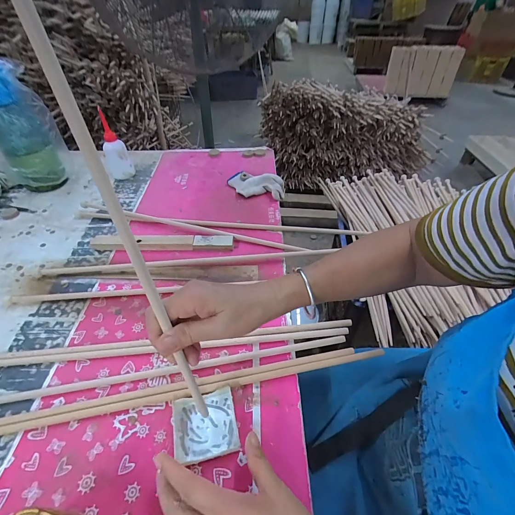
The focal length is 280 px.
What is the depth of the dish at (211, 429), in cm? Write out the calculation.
Opposite edges: (183, 398), (196, 464)
Real size ≈ 8.4 cm
Size in the image = √((196 − 183)² + (464 − 398)²) = 67 px
Depth = focal length × real size / size in the image = 280 × 8.4 / 67 = 35.1 cm
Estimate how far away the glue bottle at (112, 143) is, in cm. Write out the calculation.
Opposite edges: (97, 105), (127, 179)
Real size ≈ 21.6 cm
Size in the image = √((127 − 97)² + (179 − 105)²) = 80 px
Depth = focal length × real size / size in the image = 280 × 21.6 / 80 = 75.6 cm
